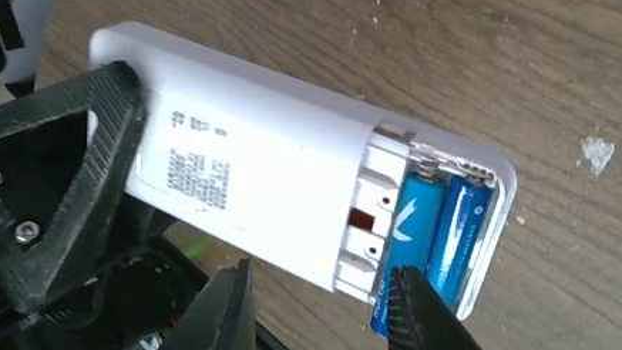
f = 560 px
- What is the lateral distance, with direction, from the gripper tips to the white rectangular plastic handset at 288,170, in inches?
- The lateral offset of the white rectangular plastic handset at 288,170 from the gripper fingertips is 0.6 inches to the left.
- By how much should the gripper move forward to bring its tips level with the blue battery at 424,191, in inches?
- Moving straight along its axis, the tool tip reaches the level of the blue battery at 424,191 after 1.7 inches.
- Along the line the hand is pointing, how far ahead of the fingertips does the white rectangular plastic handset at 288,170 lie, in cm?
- The gripper's remaining advance to be level with the white rectangular plastic handset at 288,170 is 5.2 centimeters.
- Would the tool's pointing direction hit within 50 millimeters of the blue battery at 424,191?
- yes
